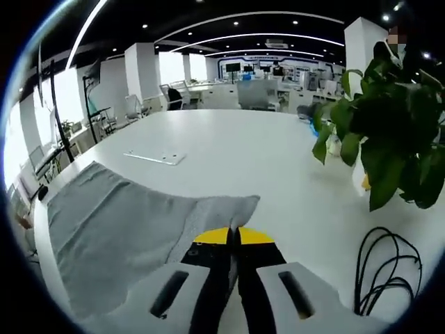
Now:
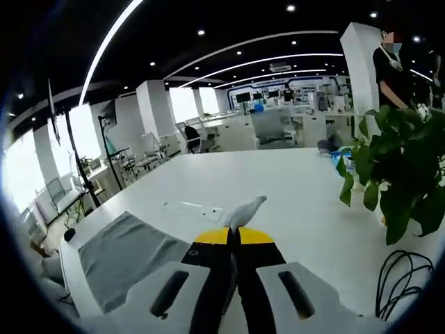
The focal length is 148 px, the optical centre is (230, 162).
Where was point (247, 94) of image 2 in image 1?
[238, 64]
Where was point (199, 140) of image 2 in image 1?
[180, 103]
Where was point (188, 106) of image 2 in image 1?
[175, 71]
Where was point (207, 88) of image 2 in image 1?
[198, 55]
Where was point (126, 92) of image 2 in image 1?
[115, 54]
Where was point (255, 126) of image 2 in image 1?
[239, 94]
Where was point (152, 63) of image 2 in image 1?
[145, 26]
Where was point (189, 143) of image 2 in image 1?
[170, 105]
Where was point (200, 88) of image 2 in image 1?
[190, 55]
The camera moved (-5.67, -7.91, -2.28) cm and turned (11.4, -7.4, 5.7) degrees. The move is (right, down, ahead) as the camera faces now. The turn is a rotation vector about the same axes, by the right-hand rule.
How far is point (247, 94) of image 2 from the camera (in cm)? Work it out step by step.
In image 1: (238, 64)
Lens distortion: too large to triangulate
Estimated depth ≈ 535.5 cm
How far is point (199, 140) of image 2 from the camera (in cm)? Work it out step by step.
In image 1: (180, 103)
Lens distortion: too large to triangulate
Estimated depth ≈ 263.2 cm
